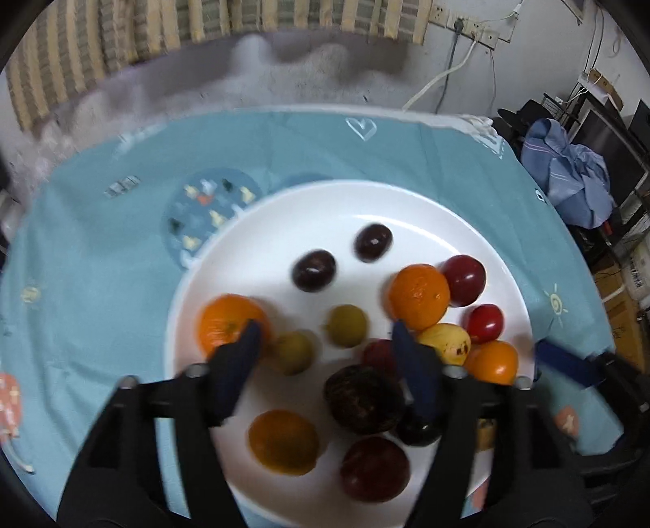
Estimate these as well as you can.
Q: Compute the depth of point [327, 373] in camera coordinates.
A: 14.7 cm
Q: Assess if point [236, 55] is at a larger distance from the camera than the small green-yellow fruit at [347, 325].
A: Yes
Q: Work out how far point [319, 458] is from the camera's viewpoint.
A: 11.5 cm
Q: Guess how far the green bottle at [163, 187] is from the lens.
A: I don't see any green bottle in this image.
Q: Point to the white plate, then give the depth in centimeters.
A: [366, 202], 20.0 cm
